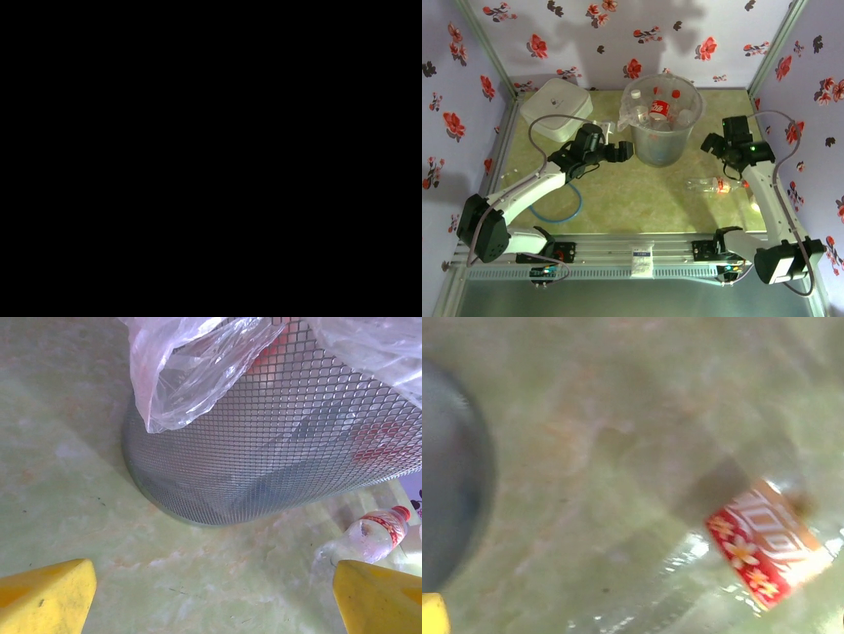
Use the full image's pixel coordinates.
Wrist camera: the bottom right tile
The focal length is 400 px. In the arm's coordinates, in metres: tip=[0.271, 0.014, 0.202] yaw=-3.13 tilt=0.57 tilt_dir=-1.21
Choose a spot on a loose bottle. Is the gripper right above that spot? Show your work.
Loose bottle: at (759, 549)
Going straight down, the gripper lands at: (704, 532)
Error right in the image ≈ 0.033 m
Error up in the image ≈ -0.003 m
Image right, in the arm's axes = (cos(yaw), sin(yaw)) = (cos(-3.13), sin(-3.13)) = (-1.000, -0.012)
Image up, in the arm's axes = (-sin(yaw), cos(yaw)) = (0.012, -1.000)
Move = error right × image right + error up × image up = 0.033 × (-1.000, -0.012) + (-0.003) × (0.012, -1.000) = (-0.033, 0.003) m
Goal = tip + move = (0.271, 0.014) + (-0.033, 0.003) = (0.238, 0.017) m
Distance to move = √((-0.033)² + 0.003²) = 0.033 m
Lined up (within 0.02 m)? 0.033 ≥ 0.02, so no
